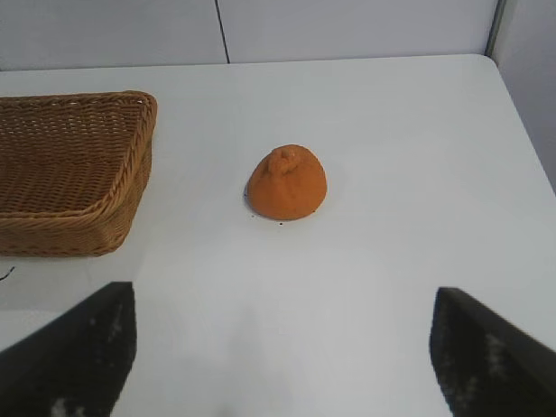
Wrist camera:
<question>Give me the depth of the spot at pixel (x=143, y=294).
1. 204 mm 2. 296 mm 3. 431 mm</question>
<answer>3</answer>
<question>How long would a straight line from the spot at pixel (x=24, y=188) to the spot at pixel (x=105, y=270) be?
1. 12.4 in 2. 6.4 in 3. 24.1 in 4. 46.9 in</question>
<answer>2</answer>
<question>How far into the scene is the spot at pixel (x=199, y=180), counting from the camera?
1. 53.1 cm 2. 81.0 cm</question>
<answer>1</answer>
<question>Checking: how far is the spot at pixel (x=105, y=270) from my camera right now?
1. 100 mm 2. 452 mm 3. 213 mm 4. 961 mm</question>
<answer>2</answer>
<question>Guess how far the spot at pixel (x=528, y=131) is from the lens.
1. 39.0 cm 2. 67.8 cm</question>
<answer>2</answer>
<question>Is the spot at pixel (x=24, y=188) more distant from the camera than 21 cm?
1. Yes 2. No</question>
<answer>1</answer>
